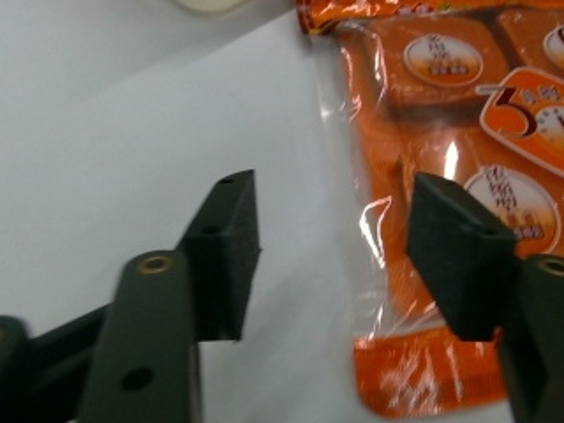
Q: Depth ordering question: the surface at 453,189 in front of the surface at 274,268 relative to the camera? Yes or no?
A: Yes
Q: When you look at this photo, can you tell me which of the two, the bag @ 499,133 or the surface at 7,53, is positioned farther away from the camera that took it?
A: surface at 7,53
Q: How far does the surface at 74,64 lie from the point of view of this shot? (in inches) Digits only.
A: 8.0
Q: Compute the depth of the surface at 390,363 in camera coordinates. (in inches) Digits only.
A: 4.5
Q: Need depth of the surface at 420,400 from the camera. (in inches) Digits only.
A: 4.5
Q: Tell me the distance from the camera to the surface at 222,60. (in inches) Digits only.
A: 8.0
